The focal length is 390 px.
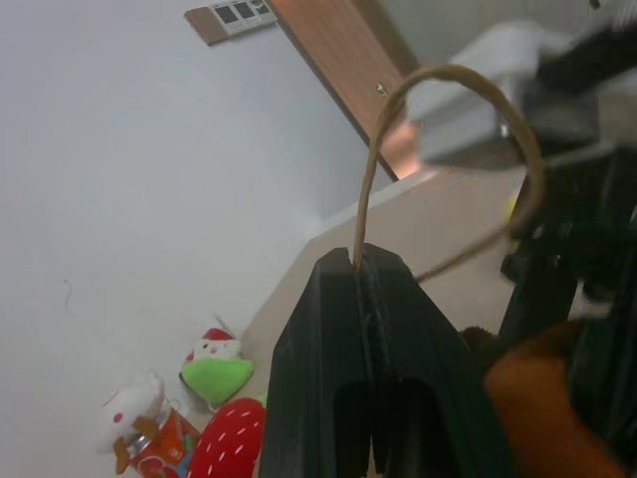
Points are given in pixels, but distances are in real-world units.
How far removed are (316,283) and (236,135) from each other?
0.856m

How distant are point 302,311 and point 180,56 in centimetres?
93.6

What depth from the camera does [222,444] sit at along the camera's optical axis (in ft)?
1.141

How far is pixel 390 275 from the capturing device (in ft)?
0.249

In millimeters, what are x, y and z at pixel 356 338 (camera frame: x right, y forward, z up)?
(6, 65, -16)

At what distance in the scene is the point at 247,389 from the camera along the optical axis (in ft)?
1.736

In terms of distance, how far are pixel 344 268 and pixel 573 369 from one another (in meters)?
0.058

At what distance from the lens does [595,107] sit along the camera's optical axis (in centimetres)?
10.9

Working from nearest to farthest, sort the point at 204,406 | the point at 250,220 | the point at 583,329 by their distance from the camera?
the point at 583,329, the point at 204,406, the point at 250,220

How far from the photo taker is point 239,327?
0.722 meters

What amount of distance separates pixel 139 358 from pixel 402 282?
59.9 centimetres

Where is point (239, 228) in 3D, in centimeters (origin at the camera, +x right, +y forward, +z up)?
(-16.0, 81.1, 2.4)

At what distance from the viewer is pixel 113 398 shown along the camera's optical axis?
393 millimetres

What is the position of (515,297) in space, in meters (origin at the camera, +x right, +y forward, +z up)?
(0.074, 0.147, -0.021)

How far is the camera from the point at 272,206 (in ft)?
2.872

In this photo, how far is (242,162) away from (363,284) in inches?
32.56

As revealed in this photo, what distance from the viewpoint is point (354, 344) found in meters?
0.064

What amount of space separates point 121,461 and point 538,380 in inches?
16.04

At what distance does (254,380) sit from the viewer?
0.541 meters

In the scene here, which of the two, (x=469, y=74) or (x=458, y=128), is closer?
(x=469, y=74)

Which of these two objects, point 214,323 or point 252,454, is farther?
point 214,323

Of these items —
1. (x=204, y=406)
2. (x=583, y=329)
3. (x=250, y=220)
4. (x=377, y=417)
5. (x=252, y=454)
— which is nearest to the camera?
(x=377, y=417)

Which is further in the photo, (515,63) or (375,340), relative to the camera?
(515,63)
